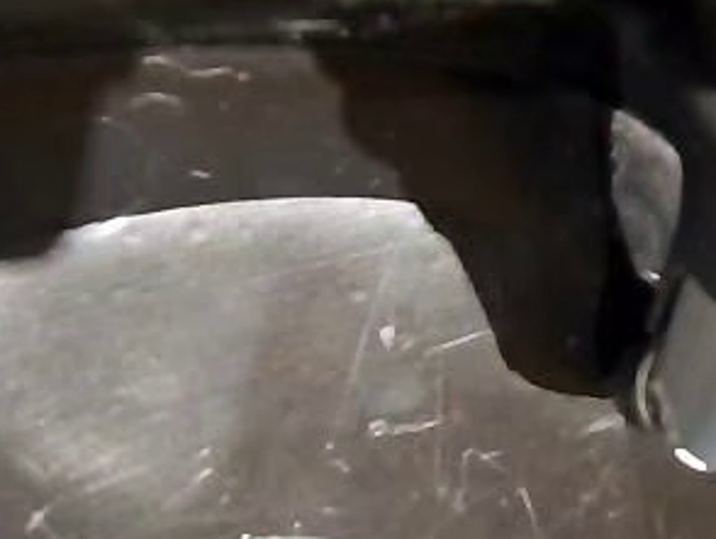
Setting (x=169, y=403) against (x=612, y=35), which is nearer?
(x=612, y=35)

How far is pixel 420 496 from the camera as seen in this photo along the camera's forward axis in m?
0.10

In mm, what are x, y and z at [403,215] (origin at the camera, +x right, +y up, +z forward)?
(6, 7, 95)

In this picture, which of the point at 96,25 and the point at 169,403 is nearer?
the point at 96,25

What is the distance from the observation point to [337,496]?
10.1 cm

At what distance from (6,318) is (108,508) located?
2.5 centimetres

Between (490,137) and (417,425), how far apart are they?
39 mm

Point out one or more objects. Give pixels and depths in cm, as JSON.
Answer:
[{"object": "black housing", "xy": [98, 442], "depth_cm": 9.7}]

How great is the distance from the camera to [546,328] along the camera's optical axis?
0.317 feet

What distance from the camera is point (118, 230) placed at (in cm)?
9.2

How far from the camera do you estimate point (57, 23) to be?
7.2 centimetres

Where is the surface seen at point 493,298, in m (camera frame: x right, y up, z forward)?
(0.018, -0.004, 0.096)

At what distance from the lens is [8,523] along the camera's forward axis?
0.10 meters

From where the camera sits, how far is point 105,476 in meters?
0.10

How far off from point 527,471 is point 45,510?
0.189 feet

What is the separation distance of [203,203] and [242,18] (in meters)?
0.03

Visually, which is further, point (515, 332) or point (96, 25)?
point (515, 332)

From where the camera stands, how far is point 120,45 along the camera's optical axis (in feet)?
0.25
